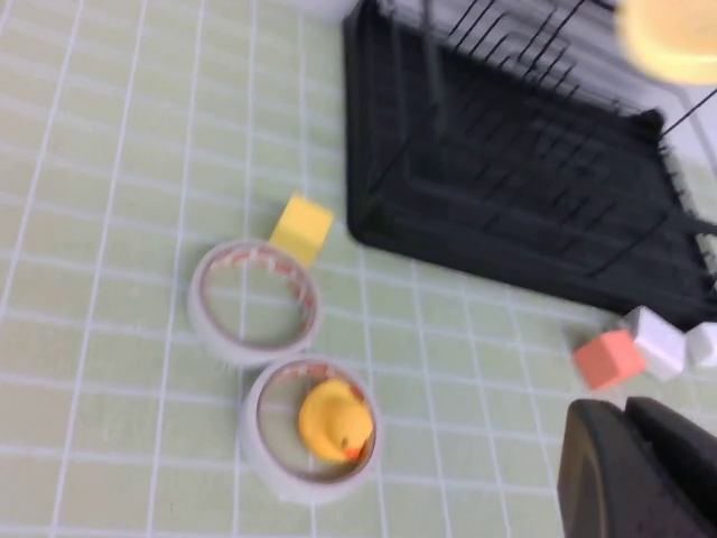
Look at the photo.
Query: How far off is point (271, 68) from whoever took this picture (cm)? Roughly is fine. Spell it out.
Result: Sixty-two centimetres
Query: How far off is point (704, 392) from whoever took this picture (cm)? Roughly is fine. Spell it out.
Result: Sixty-four centimetres
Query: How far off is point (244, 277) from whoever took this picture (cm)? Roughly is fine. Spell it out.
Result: Forty-nine centimetres
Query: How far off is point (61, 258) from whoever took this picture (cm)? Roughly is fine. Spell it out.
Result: Forty-three centimetres
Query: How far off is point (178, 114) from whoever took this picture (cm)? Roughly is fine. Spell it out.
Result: Fifty-four centimetres
